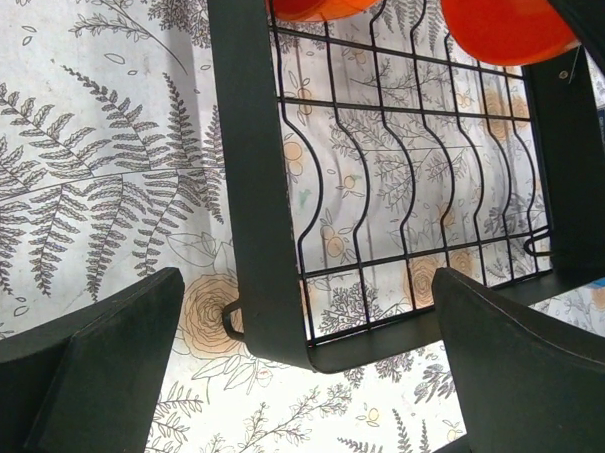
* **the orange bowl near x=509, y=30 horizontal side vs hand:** Right.
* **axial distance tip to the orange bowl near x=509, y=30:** 5 in.
